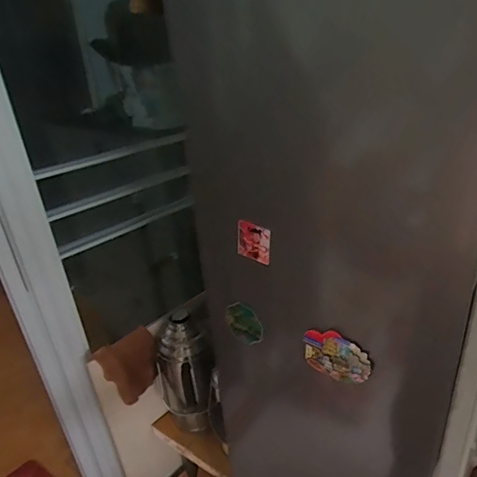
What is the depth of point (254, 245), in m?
0.59
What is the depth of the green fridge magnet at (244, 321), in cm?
68.8
